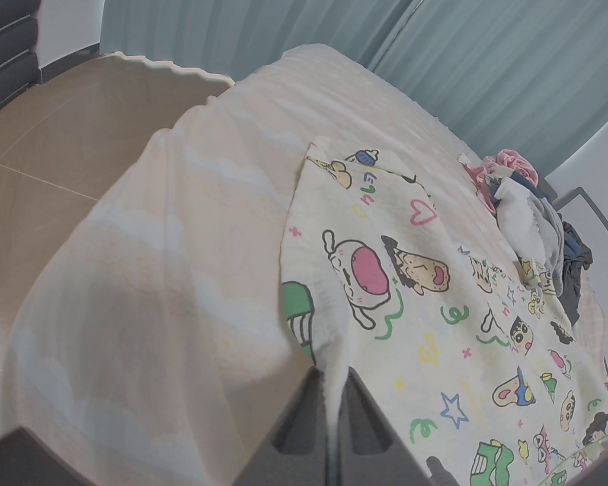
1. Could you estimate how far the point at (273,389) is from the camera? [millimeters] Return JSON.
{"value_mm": 74}
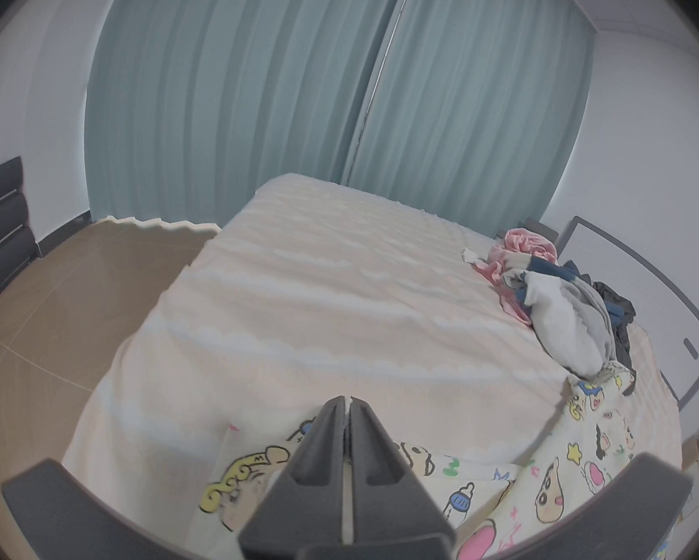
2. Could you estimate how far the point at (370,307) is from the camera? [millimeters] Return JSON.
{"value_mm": 223}
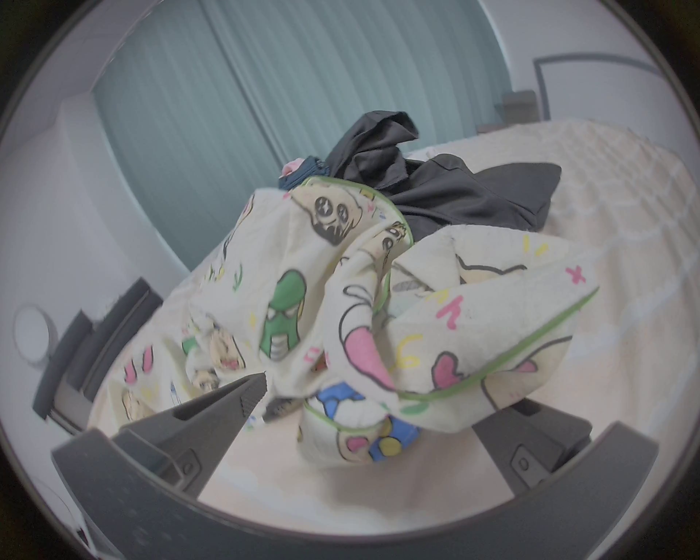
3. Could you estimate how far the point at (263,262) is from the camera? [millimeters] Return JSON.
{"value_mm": 83}
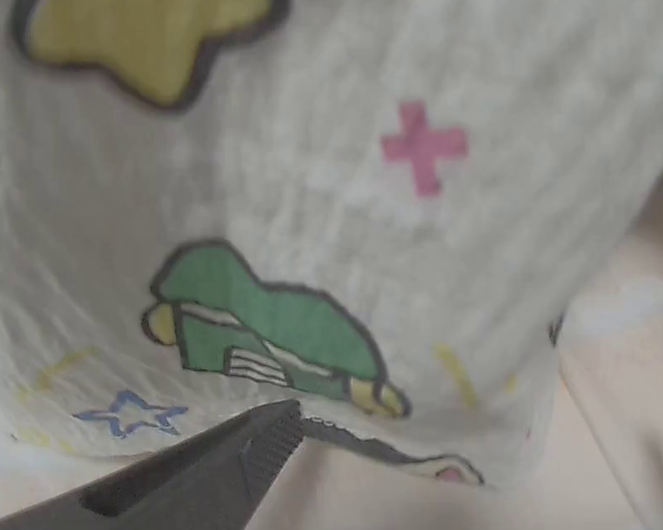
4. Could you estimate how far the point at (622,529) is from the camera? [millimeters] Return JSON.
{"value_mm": 98}
